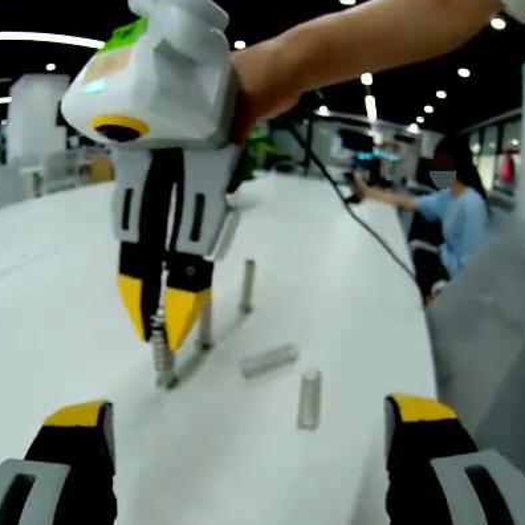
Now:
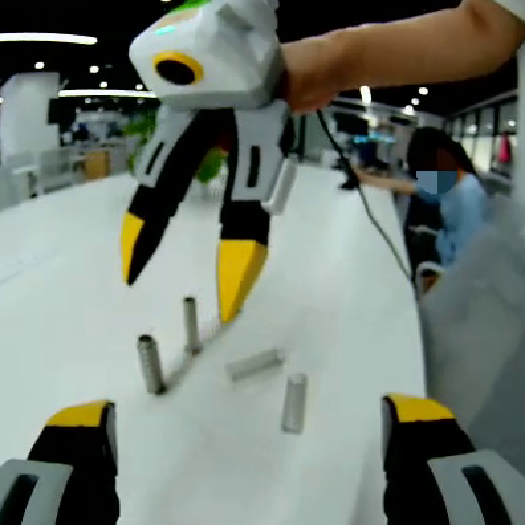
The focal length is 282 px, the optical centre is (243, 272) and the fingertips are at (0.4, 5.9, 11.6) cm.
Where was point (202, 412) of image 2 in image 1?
[213, 407]
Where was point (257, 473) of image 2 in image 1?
[268, 469]
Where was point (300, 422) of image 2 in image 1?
[315, 419]
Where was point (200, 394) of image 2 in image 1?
[212, 389]
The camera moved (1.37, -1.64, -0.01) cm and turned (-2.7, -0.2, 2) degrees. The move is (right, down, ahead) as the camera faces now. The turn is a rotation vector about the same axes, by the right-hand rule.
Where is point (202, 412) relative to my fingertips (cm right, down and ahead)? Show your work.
In image 1: (213, 407)
Lens distortion: too large to triangulate
Depth by eye: about 19.5 cm
Right of the camera: about -3.2 cm
Down from the camera: about 10.8 cm
From the fingertips = (right, down, depth) - fingertips = (-3.2, 10.8, 19.5) - (0.4, 5.9, 11.6) = (-3.6, 4.9, 7.9) cm
Would the fingertips close on that exact spot? no
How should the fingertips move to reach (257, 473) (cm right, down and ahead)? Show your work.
In image 1: (268, 469)
Lens distortion: too large to triangulate
Depth by eye: about 15.2 cm
Right of the camera: about 0.9 cm
Down from the camera: about 13.4 cm
From the fingertips = (right, down, depth) - fingertips = (0.9, 13.4, 15.2) - (0.4, 5.9, 11.6) = (0.5, 7.5, 3.6) cm
Would the fingertips close on that exact spot? no
